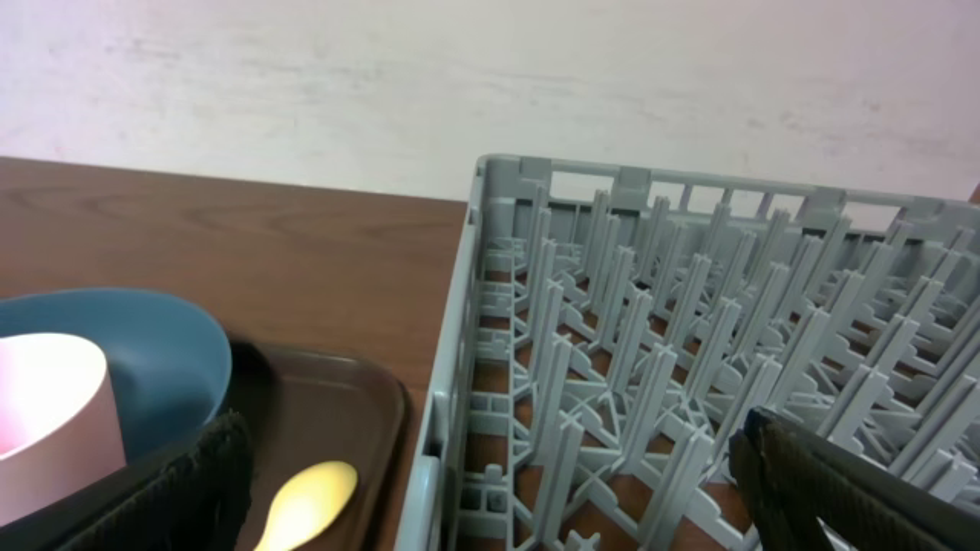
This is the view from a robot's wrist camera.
- Find the left/right offset of the spoon at (307, 502) relative to the tips of the gripper.
1: right by 9.1 cm
2: left by 9.1 cm
- 2
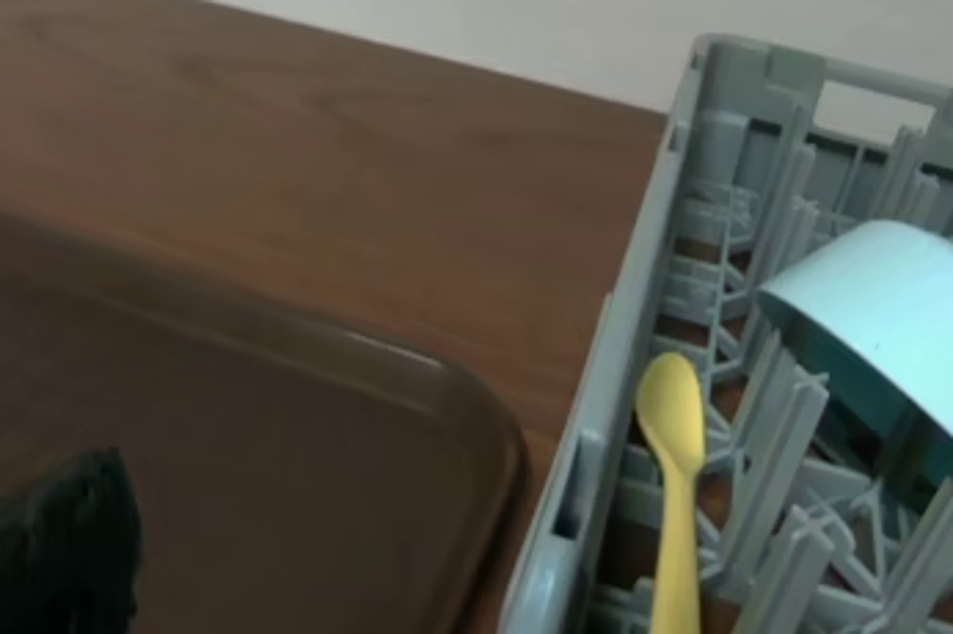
- Find the left/right offset of the spoon at (678, 503) relative to the tips of the gripper.
1: right by 3.8 cm
2: left by 3.8 cm
- 1
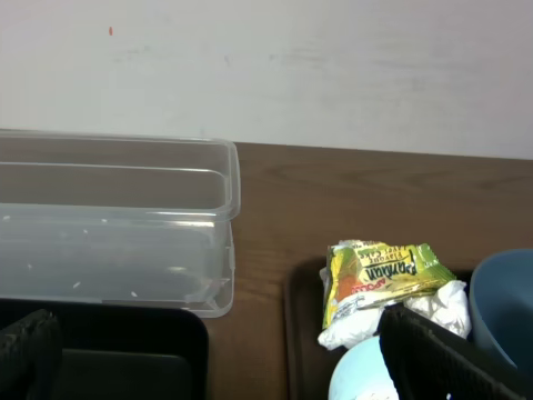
- Find the left/right offset of the wrapper at (376, 276) relative to the tips of the gripper.
1: left by 12.6 cm
2: right by 12.6 cm
- 2
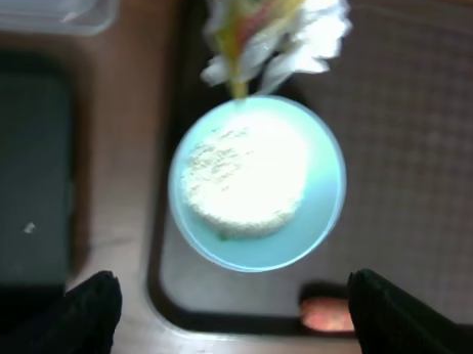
- Find the left/right offset of the wrapper at (250, 15) relative to the tips of the gripper.
- Right by 1.2 cm.
